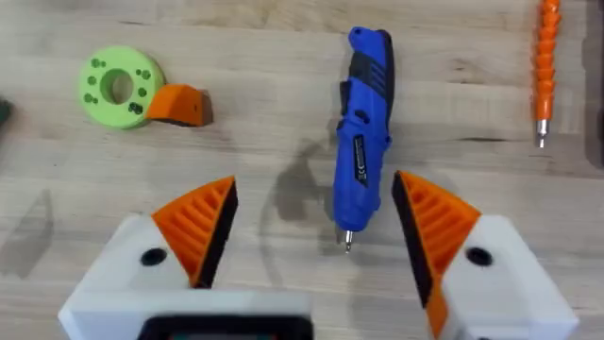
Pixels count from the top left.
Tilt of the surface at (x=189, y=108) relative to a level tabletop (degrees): 89
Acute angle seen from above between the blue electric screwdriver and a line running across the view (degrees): 85
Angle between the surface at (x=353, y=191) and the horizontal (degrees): 7
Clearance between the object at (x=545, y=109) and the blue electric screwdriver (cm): 15
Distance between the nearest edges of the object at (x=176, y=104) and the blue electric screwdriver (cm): 14
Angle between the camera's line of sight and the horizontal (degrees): 86
